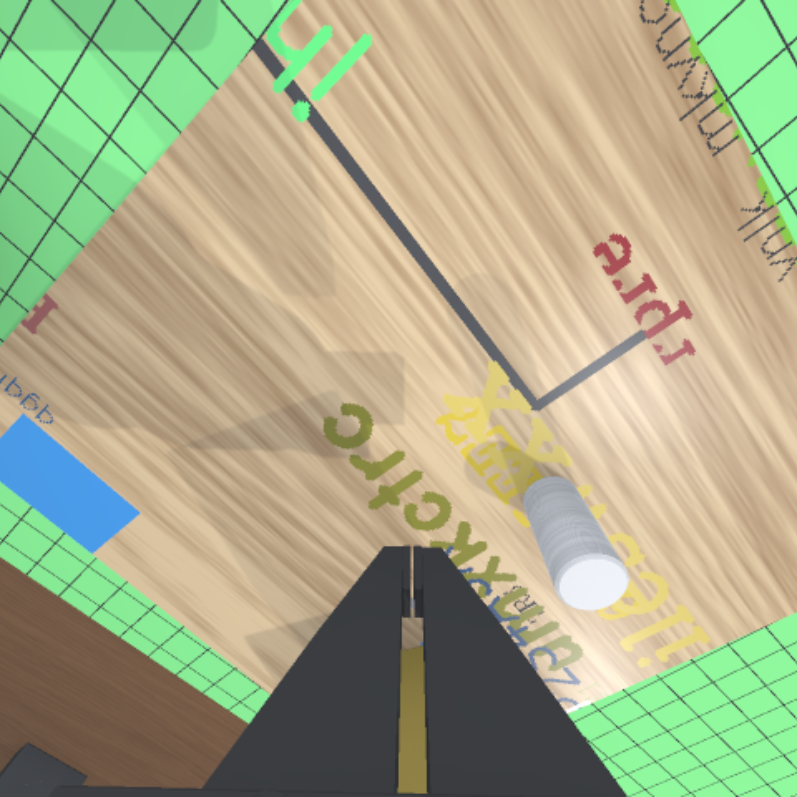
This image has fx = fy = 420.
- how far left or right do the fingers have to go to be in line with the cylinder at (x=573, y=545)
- right by 45 mm
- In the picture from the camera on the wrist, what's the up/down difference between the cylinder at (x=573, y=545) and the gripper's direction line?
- up by 2 mm
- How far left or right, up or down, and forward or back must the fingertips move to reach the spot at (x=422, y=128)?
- right by 2 mm, up by 110 mm, forward by 41 mm
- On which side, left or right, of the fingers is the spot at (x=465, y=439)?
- right
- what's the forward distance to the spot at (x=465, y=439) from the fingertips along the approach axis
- 41 mm
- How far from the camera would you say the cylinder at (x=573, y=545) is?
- 116 mm
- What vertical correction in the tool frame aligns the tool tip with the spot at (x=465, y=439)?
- up by 17 mm
